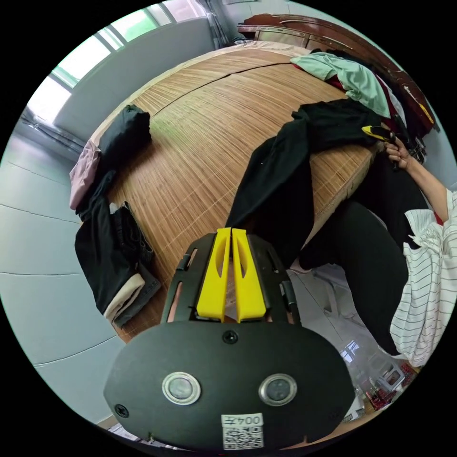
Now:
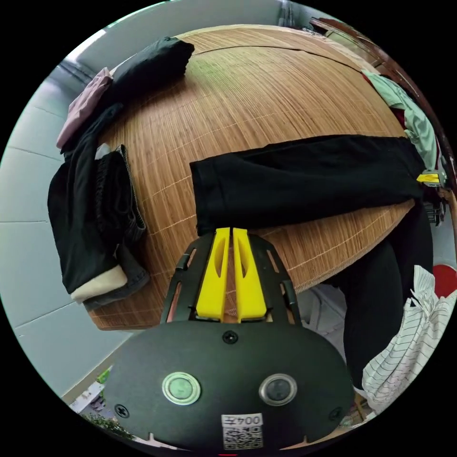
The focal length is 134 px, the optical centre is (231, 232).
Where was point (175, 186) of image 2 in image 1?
[165, 220]
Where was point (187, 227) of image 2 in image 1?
[178, 243]
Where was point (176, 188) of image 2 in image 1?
[166, 221]
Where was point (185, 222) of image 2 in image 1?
[176, 240]
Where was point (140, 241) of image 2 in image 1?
[151, 261]
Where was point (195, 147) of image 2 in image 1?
[171, 192]
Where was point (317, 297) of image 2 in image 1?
[328, 282]
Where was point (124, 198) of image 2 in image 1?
[135, 233]
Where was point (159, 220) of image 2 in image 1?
[160, 243]
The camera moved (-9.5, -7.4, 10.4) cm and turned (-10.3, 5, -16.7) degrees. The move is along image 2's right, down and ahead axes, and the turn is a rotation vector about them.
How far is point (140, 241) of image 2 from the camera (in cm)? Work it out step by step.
In image 1: (151, 261)
Lens distortion: too large to triangulate
Estimated depth ≈ 24.6 cm
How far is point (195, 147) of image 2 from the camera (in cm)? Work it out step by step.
In image 1: (171, 192)
Lens distortion: too large to triangulate
Estimated depth ≈ 23.6 cm
